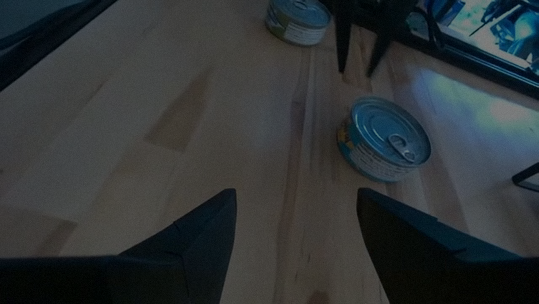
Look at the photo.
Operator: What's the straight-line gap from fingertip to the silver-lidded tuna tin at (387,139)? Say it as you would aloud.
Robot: Seventeen centimetres
